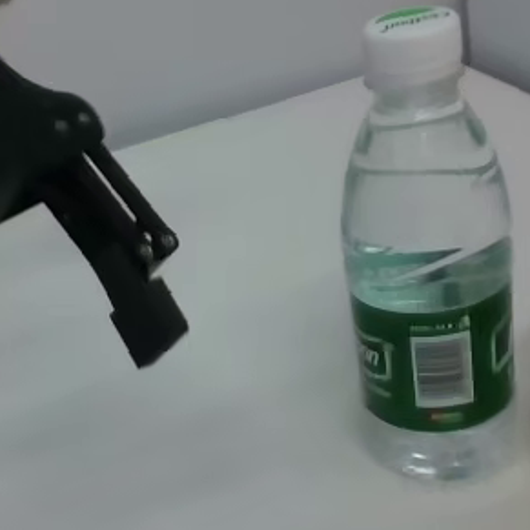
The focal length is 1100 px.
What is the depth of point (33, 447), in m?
0.507
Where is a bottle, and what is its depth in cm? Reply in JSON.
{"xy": [427, 199], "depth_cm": 38.1}
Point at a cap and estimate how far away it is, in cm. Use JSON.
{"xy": [414, 44], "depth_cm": 35.8}
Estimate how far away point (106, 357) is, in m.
0.565
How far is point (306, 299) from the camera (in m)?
0.580
